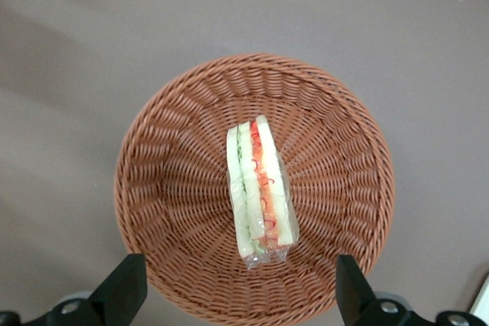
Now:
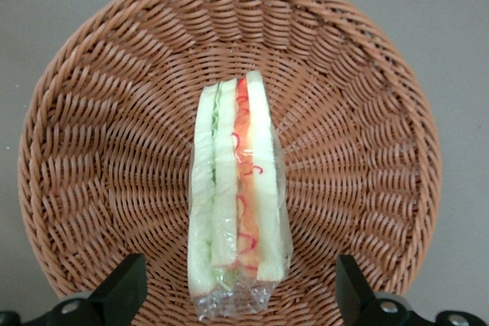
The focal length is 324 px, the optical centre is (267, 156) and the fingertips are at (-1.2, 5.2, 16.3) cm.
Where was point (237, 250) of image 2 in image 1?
[265, 228]
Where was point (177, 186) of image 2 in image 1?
[216, 198]
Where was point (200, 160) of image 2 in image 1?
[234, 179]
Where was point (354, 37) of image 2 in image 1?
[323, 88]
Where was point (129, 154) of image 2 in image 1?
[180, 180]
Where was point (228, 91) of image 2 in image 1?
[245, 131]
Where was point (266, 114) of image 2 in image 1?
[272, 144]
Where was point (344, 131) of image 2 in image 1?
[327, 148]
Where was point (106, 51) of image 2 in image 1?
[163, 115]
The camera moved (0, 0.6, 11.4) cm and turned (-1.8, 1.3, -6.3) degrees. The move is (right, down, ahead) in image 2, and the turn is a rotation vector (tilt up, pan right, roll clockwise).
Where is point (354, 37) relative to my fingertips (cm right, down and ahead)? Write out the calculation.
Same point in image 1: (323, 88)
Lens distortion: small
Without the rotation = (323, 88) rotated by (1.8, -1.3, 6.3) degrees = (324, 84)
Parallax in y = 84 - 37 = 47 px
Pixels from centre = 84 - 156 = -72 px
Depth = (focal length * move down - pixels from centre * move ahead) / parallax = (324 * 0.6 - (-72) * 11.4) / 47 = (194.4 - (-820.8)) / 47 = 1015.2 / 47 = 21.6 cm
Right of the camera = (x - centre x) * depth / focal length = (354 - 267) * 21.6 / 324 = 5.8 cm
Down from the camera = (y - centre y) * depth / focal length = (37 - 156) * 21.6 / 324 = -7.9 cm
Offset = (right, down, depth) - fingertips = (5.8, -7.9, 21.6) - (-1.2, 5.2, 16.3) = (7.0, -13.1, 5.3) cm
Is that point where the fingertips would close? no
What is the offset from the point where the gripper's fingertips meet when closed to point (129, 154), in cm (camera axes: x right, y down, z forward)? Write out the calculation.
Same point in image 1: (180, 180)
Lens distortion: small
Without the rotation = (180, 180) rotated by (1.8, -1.3, 6.3) degrees = (171, 160)
Parallax in x = 171 - 129 = 42 px
Pixels from centre = 171 - 267 = -96 px
Depth = (focal length * move right - pixels from centre * move ahead) / parallax = (324 * 0 - (-96) * 11.4) / 42 = (0 - (-1094.4)) / 42 = 1094.4 / 42 = 26.1 cm
Right of the camera = (x - centre x) * depth / focal length = (129 - 267) * 26.1 / 324 = -11.1 cm
Down from the camera = (y - centre y) * depth / focal length = (154 - 156) * 26.1 / 324 = -0.2 cm
Offset = (right, down, depth) - fingertips = (-11.1, -0.2, 26.1) - (-1.2, 5.2, 16.3) = (-9.9, -5.4, 9.8) cm
Is that point where the fingertips would close? no
